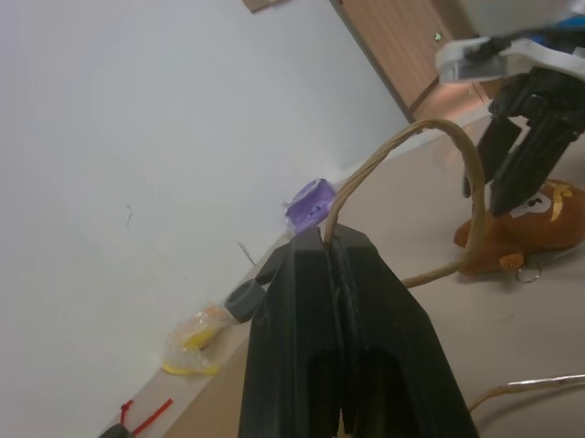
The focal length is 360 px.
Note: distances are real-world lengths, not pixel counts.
**what is distance between point (174, 288) and point (203, 92)
Tell me briefly.**
Around 47.7 centimetres.

**Relative to the camera, is point (538, 209) nearer than point (203, 92)? Write 1 for yes and 0 for no.**
1

**Estimate, in the real 3D scene, the distance from point (172, 357) to point (521, 262). Tell me briefly.**
That's roughly 53.4 centimetres.

**What is the depth value of point (462, 48)? Tell me briefly.**
Estimated at 24.4 centimetres.

**Judge whether point (521, 262) lies more than 47 centimetres away from the camera. Write 1 for yes and 0 for no.**
0

**Find the depth of point (123, 35). Tell me briefly.**
Depth: 80.5 centimetres.

**which one closer to camera, point (174, 288) or point (172, 357)? Tell me briefly.**
Point (172, 357) is closer.

